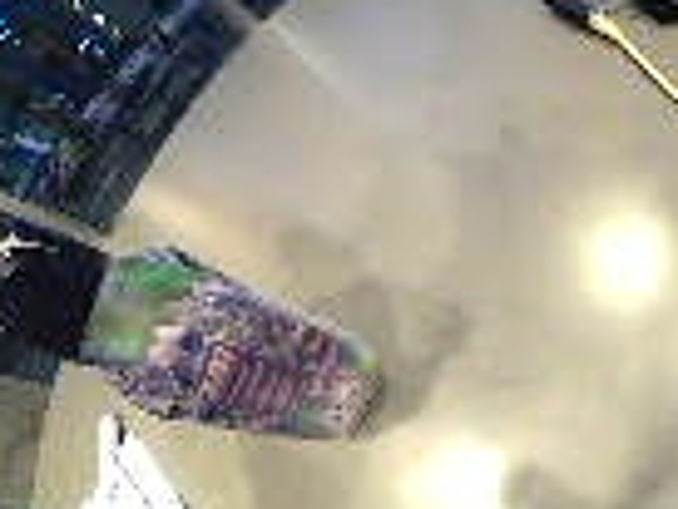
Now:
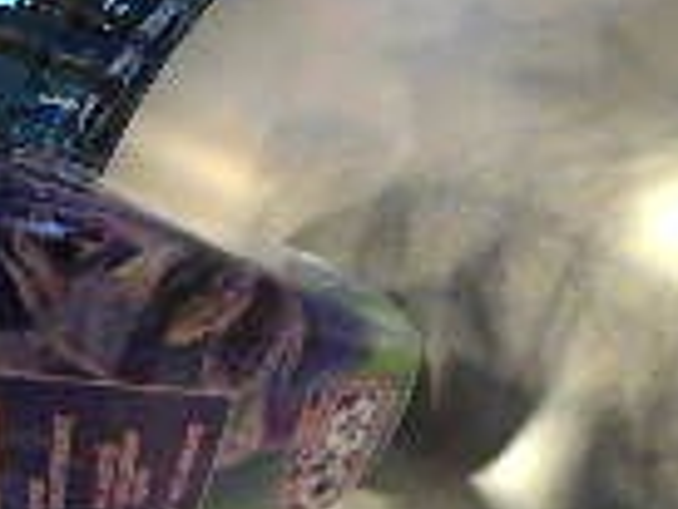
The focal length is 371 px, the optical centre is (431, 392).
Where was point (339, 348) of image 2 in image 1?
[346, 358]
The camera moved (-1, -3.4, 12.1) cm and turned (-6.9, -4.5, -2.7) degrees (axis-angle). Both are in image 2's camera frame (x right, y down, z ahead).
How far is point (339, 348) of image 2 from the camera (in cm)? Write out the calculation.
In image 1: (346, 358)
Lens distortion: small
Without the rotation = (346, 358) rotated by (6.9, 4.5, 2.7) degrees = (378, 310)
Parallax in x = 378 − 339 = 39 px
Pixels from centre = 378 − 431 = -53 px
Depth = (focal length × move right − pixels from centre × move ahead) ÷ parallax = (371 × (-1) − (-53) × 12.1) ÷ 39 = (-371 − (-641.3)) ÷ 39 = 270.3 ÷ 39 = 6.9 cm
